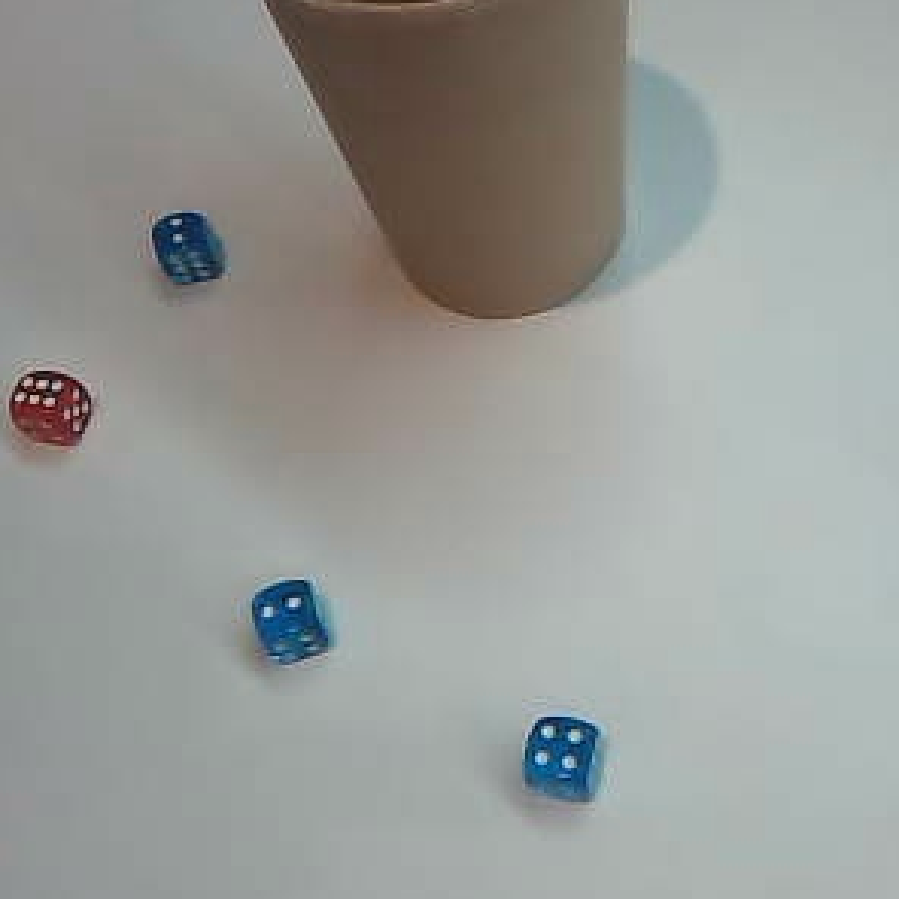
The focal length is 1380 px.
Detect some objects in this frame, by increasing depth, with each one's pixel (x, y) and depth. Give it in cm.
blue die: [563, 757]; 23.6 cm
blue die: [290, 618]; 25.5 cm
red die: [44, 405]; 28.7 cm
blue die: [186, 247]; 30.5 cm

